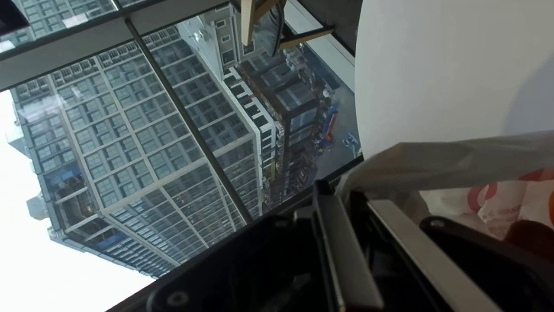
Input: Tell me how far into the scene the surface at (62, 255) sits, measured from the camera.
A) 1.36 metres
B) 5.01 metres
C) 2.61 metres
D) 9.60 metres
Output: C
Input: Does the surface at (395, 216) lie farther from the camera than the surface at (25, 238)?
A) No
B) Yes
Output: A
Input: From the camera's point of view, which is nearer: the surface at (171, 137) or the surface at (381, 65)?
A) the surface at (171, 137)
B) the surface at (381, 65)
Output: B
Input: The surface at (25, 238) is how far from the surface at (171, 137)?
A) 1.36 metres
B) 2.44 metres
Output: A
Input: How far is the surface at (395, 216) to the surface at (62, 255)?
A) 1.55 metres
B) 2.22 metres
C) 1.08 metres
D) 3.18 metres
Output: D
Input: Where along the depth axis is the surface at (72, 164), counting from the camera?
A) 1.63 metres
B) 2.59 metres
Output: B
